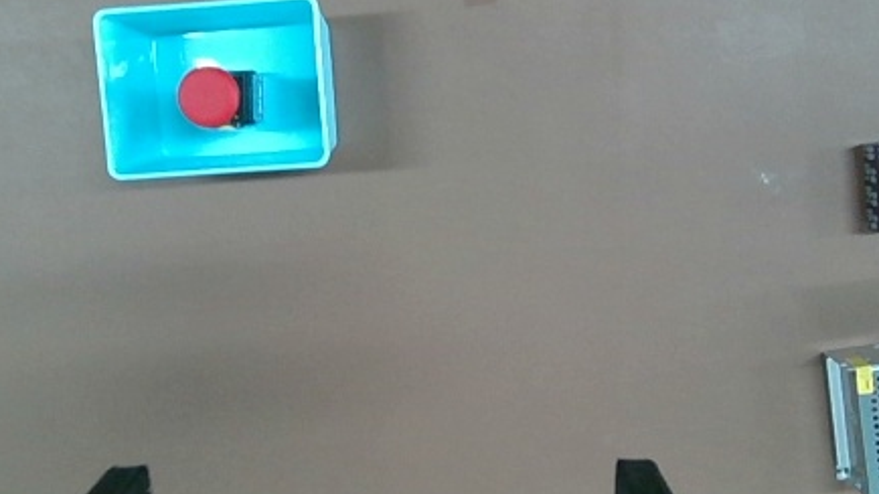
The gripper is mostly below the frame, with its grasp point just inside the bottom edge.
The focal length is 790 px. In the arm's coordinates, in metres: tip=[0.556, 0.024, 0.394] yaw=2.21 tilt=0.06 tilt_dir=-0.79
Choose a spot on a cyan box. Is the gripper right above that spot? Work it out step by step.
Cyan box: pixel (108, 104)
Going straight down, the gripper lands at: (456, 216)
Gap right in the image ≈ -0.220 m
Gap up in the image ≈ 0.086 m
Image right, in the arm's axes = (cos(yaw), sin(yaw)) = (cos(2.21), sin(2.21)) = (-0.597, 0.803)
Image up, in the arm's axes = (-sin(yaw), cos(yaw)) = (-0.803, -0.597)
Move = gap right × image right + gap up × image up = -0.220 × (-0.597, 0.803) + 0.086 × (-0.803, -0.597) = (0.062, -0.228) m
Goal = tip + move = (0.556, 0.024) + (0.062, -0.228) = (0.618, -0.204) m
Distance to move = √(0.062² + (-0.228)²) = 0.236 m
Lined up (within 0.02 m)? 0.236 ≥ 0.02, so no
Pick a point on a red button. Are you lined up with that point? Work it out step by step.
Red button: pixel (207, 98)
Going straight down, the gripper lands at: (456, 216)
Gap right in the image ≈ -0.149 m
Gap up in the image ≈ 0.088 m
Image right, in the arm's axes = (cos(yaw), sin(yaw)) = (cos(2.21), sin(2.21)) = (-0.597, 0.803)
Image up, in the arm's axes = (-sin(yaw), cos(yaw)) = (-0.803, -0.597)
Move = gap right × image right + gap up × image up = -0.149 × (-0.597, 0.803) + 0.088 × (-0.803, -0.597) = (0.018, -0.172) m
Goal = tip + move = (0.556, 0.024) + (0.018, -0.172) = (0.574, -0.148) m
Distance to move = √(0.018² + (-0.172)²) = 0.173 m
Lined up (within 0.02 m)? 0.173 ≥ 0.02, so no
